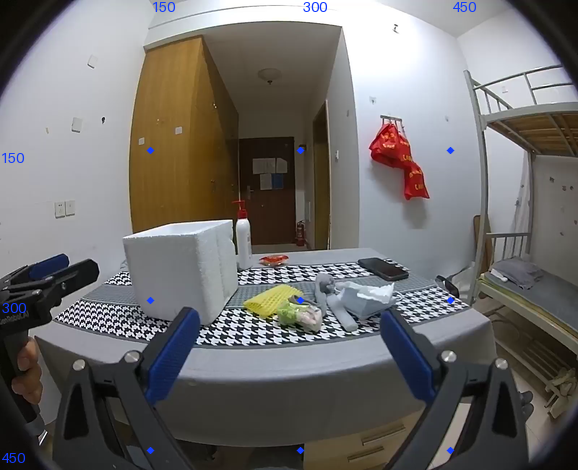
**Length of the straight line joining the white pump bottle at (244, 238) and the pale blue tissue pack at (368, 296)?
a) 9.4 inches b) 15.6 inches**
b)

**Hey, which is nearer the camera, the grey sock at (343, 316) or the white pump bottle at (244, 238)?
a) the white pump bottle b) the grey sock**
b)

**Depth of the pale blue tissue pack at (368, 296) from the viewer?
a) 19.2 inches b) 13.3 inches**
b)

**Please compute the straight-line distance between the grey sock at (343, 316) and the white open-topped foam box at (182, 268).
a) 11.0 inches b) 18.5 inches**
a)

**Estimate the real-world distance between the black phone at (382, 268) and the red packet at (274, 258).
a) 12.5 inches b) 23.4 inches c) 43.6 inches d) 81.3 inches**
a)

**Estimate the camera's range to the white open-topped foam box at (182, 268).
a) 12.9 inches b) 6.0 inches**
a)

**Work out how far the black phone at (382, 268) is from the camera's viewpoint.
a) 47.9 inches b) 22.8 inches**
b)

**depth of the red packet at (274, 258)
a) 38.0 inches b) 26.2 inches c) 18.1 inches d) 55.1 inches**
b)

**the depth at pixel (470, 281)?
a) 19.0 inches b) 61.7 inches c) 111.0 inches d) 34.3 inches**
b)

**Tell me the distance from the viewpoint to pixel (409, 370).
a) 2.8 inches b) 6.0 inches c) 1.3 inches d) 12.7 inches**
a)

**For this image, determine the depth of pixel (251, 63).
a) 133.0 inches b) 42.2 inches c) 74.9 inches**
c)

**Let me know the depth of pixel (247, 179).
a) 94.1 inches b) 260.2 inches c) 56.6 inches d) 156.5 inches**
d)

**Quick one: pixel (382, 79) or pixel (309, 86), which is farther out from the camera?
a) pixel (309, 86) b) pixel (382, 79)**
a)

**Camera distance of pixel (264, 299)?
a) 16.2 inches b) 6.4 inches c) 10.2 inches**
a)

